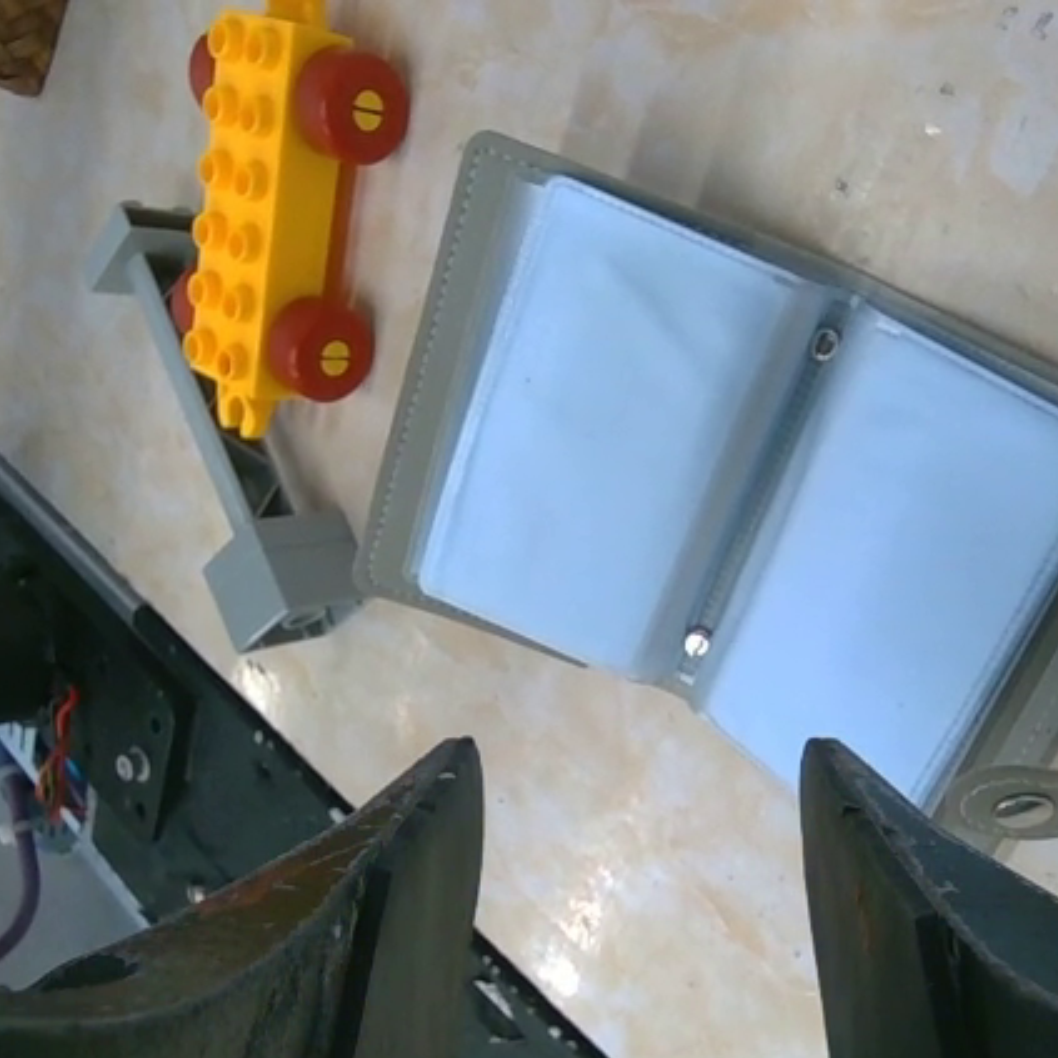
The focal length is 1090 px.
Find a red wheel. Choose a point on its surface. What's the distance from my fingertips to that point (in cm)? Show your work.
Where the fingertips would meet: at (642, 757), depth ≈ 14.9 cm
Red wheel: at (348, 88), depth ≈ 26.9 cm
Ahead = object depth − fingertip depth = 26.9 − 14.9 = 12.0 cm
Right of the fingertips ≈ -7.7 cm
Down from the fingertips ≈ -15.0 cm
Total distance = √(ahead² + right² + down²) = √(12.0² + (-7.7)² + (-15.0)²) = 20.7 cm
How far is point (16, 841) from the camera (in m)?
0.48
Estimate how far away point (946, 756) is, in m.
0.21
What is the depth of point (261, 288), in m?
0.29
